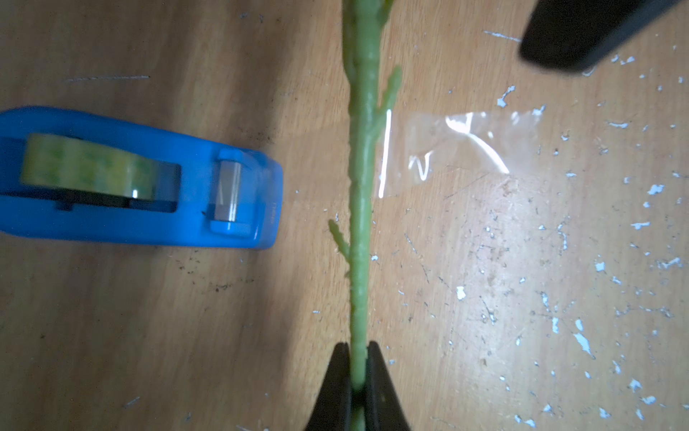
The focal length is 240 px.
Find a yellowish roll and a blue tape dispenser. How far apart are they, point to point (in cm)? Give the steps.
Yellowish roll: at (70, 163), depth ≈ 8.9 cm
Blue tape dispenser: at (99, 178), depth ≈ 9.4 cm
Offset across the image ≈ 0.7 cm
Depth offset = 9.4 - 8.9 = 0.5 cm
Total distance = √(offset across the image² + depth offset²) = √(0.7² + 0.5²) = 0.9 cm
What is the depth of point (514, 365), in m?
0.149
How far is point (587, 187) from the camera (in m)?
0.158
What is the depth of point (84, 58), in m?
0.152
